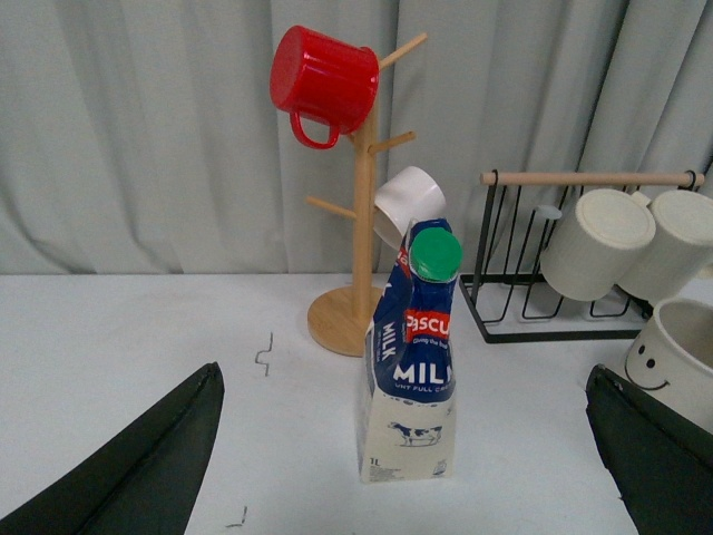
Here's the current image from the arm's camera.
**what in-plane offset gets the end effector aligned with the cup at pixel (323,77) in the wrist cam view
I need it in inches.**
1.3 inches to the left / 1.2 inches up

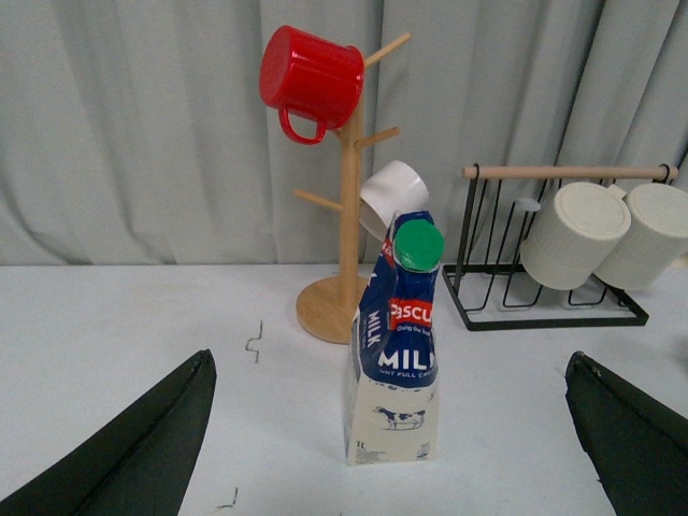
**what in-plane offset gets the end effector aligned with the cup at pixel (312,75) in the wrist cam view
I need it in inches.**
1.3 inches to the left / 1.1 inches up

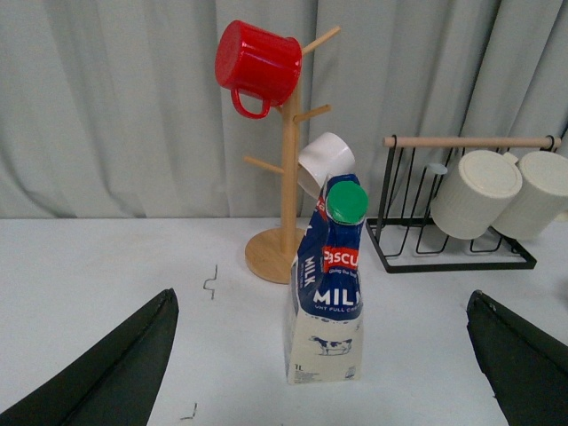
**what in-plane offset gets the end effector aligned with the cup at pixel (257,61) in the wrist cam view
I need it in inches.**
1.3 inches to the left / 1.2 inches up

